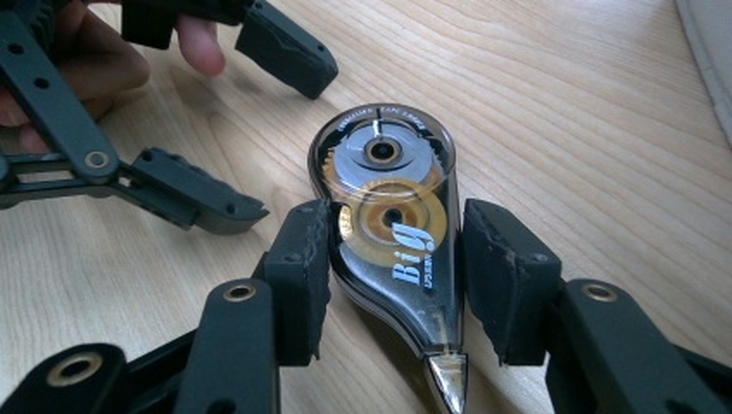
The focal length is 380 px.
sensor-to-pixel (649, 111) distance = 138mm
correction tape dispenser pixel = (392, 233)
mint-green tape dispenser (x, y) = not visible
